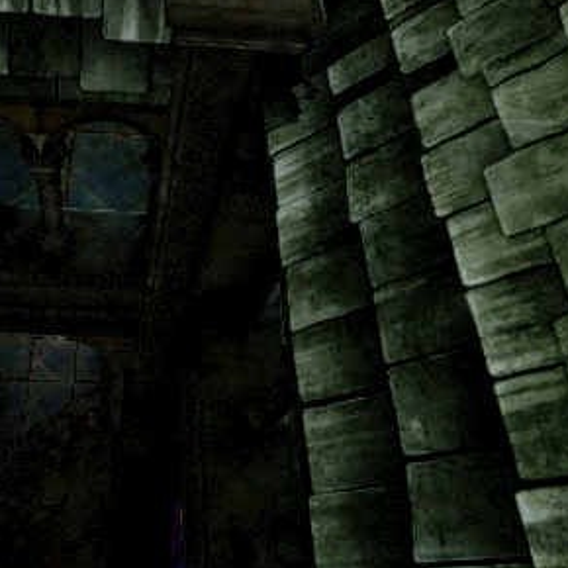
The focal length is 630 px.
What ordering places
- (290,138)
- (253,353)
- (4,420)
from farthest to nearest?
(4,420) → (253,353) → (290,138)

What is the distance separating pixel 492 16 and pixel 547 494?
6.48ft

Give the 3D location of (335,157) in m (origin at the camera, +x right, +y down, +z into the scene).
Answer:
(0.23, -0.64, 3.21)

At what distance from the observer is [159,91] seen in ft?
11.5

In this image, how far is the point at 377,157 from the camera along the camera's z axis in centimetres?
304

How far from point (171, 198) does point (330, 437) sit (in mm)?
2239

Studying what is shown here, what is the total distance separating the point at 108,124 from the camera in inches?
294

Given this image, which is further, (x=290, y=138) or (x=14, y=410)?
(x=14, y=410)

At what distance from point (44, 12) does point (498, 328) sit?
2748 mm

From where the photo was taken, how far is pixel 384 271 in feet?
9.25

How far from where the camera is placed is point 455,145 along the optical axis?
2.83 m

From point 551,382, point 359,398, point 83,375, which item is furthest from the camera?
point 83,375

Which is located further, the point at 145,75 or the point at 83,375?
the point at 83,375

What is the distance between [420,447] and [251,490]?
110 inches

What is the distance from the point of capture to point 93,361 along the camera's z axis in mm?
11307

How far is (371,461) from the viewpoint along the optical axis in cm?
259

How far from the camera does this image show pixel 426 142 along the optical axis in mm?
2923

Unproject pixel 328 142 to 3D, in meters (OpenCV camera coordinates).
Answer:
(0.20, -0.74, 3.27)

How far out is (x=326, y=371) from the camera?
2.83m

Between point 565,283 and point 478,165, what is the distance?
61 cm

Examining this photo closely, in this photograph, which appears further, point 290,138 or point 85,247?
point 85,247

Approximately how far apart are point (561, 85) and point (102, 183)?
544cm

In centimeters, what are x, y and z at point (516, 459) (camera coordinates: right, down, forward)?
(72, 56, 232)
